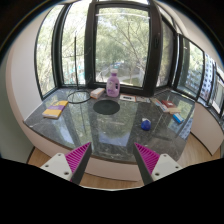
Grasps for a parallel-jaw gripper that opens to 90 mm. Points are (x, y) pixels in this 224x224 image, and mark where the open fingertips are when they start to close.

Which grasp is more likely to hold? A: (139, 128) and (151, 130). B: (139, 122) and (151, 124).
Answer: B

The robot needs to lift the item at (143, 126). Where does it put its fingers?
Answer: [[139, 123], [151, 125]]

